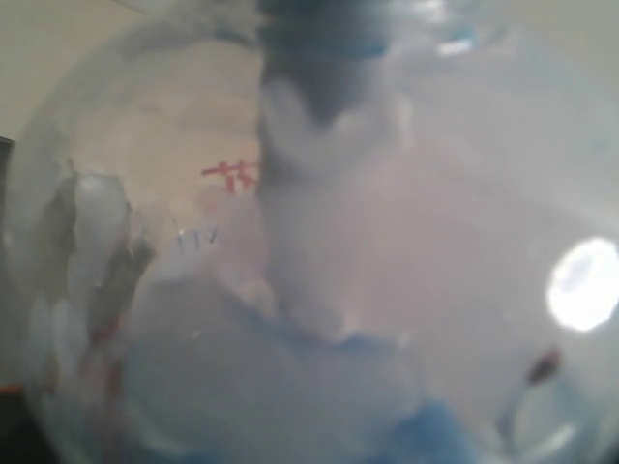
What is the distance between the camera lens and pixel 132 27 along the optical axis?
1.262 ft

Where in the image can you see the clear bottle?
(319, 243)

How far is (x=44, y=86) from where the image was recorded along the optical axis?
32.2 cm

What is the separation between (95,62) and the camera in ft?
1.073

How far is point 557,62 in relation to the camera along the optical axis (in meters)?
0.388

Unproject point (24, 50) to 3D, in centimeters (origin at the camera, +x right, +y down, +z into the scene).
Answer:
(-20.1, -11.5, 34.2)

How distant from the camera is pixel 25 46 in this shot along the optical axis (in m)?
0.346

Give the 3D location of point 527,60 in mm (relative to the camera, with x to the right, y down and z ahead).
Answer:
(173, -119, 378)

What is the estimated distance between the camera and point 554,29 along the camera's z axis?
391 millimetres

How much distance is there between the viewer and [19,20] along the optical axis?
36.7 centimetres

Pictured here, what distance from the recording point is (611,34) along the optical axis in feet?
1.260
